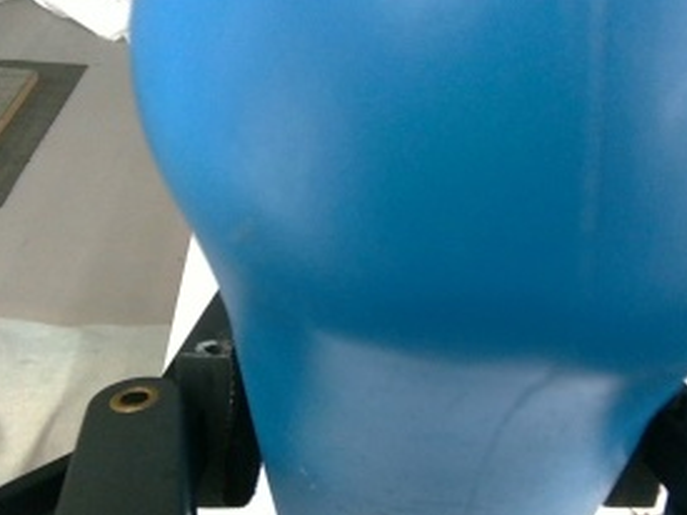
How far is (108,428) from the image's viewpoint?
0.065 metres

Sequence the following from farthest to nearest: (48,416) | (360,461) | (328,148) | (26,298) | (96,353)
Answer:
1. (26,298)
2. (96,353)
3. (48,416)
4. (360,461)
5. (328,148)

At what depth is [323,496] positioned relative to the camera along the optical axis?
7.3cm

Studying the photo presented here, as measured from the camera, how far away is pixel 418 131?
3.9cm

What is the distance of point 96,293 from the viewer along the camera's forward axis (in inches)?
41.89

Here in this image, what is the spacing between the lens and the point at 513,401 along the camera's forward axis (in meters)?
0.051

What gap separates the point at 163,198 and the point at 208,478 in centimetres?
122.7

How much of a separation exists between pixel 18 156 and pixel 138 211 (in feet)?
1.186

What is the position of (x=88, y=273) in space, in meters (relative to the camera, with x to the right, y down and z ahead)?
(-0.511, 0.033, 1.094)

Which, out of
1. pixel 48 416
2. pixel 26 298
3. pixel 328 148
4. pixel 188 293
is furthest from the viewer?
pixel 26 298

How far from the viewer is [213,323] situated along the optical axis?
94 millimetres

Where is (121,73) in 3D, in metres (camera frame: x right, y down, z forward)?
(-0.621, -0.513, 1.537)

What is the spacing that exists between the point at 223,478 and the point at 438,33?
0.208ft

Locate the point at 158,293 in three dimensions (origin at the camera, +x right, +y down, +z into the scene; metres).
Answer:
(-0.362, 0.072, 1.068)

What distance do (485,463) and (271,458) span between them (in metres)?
0.031

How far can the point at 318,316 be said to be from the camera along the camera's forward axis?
46mm

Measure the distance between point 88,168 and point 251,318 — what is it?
137.8 centimetres

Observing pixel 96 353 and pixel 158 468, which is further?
pixel 96 353

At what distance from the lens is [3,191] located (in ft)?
4.004

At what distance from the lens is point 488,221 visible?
0.041m

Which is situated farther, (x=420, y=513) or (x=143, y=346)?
(x=143, y=346)

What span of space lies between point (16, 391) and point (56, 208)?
0.927 m

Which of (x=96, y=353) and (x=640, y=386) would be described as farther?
(x=96, y=353)
